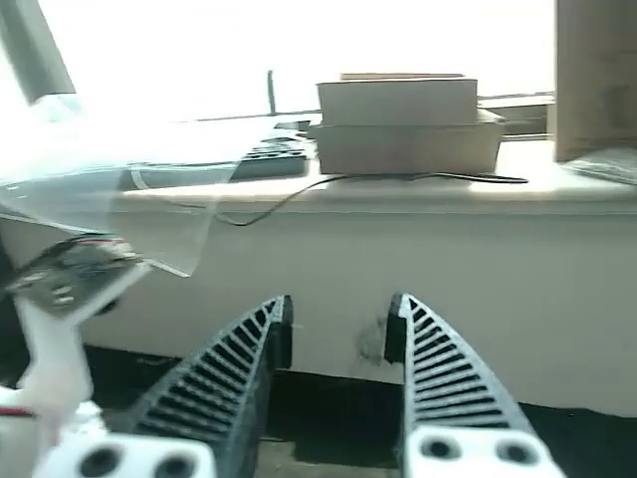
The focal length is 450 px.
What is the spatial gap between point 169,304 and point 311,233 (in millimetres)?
240

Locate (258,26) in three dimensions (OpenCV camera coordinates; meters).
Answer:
(-0.086, -0.322, 0.710)

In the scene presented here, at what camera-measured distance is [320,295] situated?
0.535m

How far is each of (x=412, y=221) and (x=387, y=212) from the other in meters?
0.027

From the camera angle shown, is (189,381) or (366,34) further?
(366,34)

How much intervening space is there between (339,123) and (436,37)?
0.292 metres

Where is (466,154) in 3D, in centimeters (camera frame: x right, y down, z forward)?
(15.7, -7.9, 46.7)

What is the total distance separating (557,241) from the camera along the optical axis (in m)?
0.432

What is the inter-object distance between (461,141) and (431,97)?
0.181 feet

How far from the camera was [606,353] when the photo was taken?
46.1cm

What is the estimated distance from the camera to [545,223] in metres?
0.428

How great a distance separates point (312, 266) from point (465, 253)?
16.8 cm

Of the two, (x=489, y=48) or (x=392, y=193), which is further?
(x=489, y=48)

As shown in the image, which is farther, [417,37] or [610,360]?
[417,37]

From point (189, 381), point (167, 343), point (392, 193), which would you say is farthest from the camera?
point (167, 343)

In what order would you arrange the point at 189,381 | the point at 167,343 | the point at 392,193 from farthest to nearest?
the point at 167,343, the point at 392,193, the point at 189,381

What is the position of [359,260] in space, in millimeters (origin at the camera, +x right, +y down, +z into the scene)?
(51, 32, 498)

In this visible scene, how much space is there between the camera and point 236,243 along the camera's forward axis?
21.08 inches

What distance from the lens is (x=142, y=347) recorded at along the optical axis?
659 millimetres

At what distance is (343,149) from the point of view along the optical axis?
1.610ft

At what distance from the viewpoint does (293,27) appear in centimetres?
70.0

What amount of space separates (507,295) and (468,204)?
0.112m

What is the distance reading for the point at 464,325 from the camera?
0.500 metres
